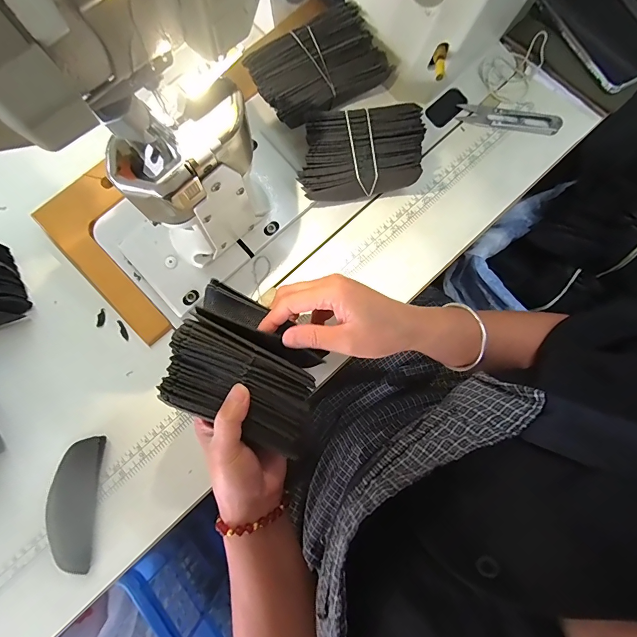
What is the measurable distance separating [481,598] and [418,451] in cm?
8.8

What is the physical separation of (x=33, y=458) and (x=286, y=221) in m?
0.352

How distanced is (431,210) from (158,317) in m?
0.321

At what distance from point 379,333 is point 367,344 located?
13mm

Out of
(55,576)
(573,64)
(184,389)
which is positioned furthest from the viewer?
(573,64)

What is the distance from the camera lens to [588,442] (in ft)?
0.684

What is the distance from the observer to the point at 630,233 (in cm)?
49.2

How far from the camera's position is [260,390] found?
1.009 feet

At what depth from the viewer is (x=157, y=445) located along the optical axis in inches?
14.73

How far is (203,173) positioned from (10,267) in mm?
296

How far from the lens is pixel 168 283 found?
390 millimetres

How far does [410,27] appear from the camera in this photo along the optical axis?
0.348m

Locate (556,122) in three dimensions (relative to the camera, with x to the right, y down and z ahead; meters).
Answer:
(0.273, -0.225, 0.426)

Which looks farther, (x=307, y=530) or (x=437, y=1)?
(x=307, y=530)

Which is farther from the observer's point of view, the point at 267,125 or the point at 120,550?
the point at 267,125

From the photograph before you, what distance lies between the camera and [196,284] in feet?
1.281

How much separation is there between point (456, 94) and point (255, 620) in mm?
579

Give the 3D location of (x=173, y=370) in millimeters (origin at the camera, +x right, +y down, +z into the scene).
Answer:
(-114, 41, 292)

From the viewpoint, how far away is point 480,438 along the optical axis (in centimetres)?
23.6

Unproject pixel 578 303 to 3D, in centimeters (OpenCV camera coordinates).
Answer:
(38.6, -2.2, 55.2)

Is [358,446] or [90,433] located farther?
[358,446]

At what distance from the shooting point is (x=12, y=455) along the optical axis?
373mm

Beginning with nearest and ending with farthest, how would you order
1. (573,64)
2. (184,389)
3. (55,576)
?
(184,389) < (55,576) < (573,64)
